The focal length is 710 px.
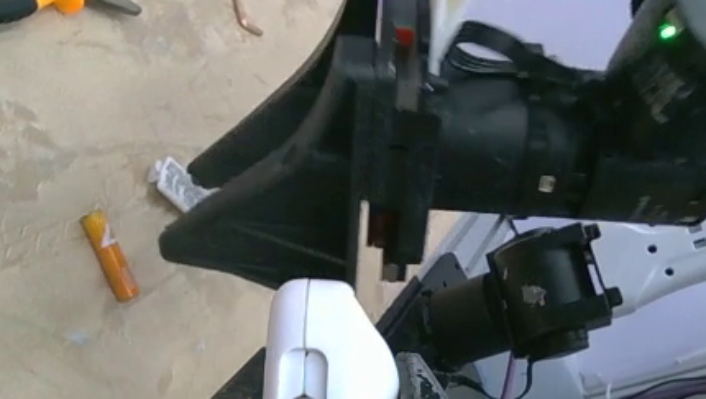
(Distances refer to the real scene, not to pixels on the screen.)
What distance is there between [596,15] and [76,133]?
0.55 m

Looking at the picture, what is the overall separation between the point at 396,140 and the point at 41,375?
0.17 metres

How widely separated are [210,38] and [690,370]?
2.084ft

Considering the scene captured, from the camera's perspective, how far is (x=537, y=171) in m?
0.24

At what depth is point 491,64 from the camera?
0.823ft

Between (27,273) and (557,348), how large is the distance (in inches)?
13.19

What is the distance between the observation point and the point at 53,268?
307 mm

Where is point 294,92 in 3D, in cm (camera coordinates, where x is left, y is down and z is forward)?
(2.4, -4.3, 29.3)

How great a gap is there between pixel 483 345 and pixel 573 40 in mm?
366

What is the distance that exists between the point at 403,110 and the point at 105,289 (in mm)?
180

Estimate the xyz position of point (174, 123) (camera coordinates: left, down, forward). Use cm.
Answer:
(10.1, -4.2, 40.9)

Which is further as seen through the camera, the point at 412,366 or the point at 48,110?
the point at 48,110

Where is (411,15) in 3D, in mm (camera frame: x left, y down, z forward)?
(-19, -60, 234)

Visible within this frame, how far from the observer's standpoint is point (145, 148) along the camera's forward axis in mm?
381

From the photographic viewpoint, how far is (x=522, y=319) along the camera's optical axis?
18.80 inches

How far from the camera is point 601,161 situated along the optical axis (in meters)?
0.24

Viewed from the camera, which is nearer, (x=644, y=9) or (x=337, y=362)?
(x=337, y=362)

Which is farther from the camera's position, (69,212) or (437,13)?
(69,212)

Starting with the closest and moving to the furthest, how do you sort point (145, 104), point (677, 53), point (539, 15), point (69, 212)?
point (677, 53) < point (69, 212) < point (145, 104) < point (539, 15)

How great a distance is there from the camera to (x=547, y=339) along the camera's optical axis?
0.47 metres

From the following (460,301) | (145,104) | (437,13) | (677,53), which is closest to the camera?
(677,53)

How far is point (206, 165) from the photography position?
12.48 inches

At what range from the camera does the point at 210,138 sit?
1.410 feet
